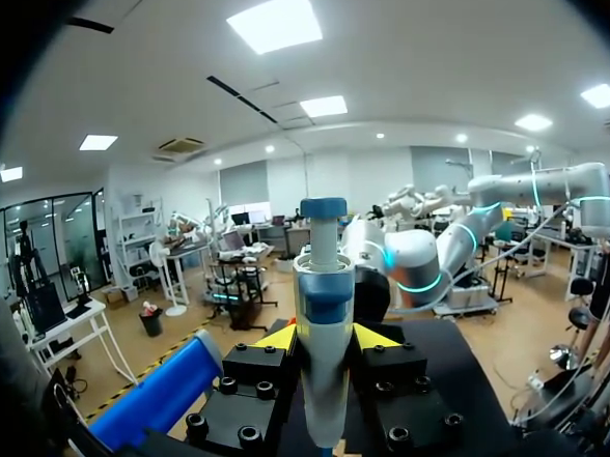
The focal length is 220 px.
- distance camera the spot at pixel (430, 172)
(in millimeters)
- 4626 millimeters.
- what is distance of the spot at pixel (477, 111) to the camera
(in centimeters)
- 228.1 centimeters.
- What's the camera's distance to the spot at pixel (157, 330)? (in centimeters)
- 185.9 centimeters.
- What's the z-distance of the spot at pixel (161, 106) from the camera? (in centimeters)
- 190.0 centimeters.
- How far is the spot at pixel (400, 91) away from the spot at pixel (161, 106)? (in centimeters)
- 295.5 centimeters.
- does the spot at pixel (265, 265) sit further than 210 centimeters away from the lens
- Yes.
